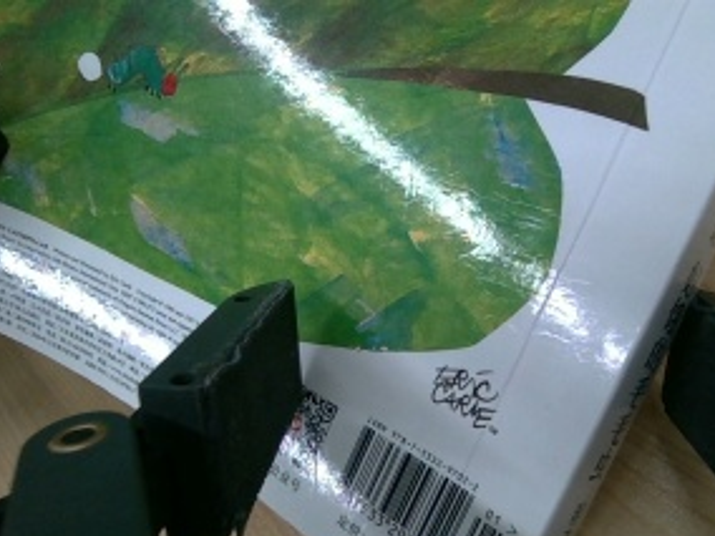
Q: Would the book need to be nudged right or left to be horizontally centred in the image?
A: left
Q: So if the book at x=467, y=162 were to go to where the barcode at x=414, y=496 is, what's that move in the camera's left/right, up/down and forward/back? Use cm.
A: left: 0.8 / down: 5.1 / back: 0.2
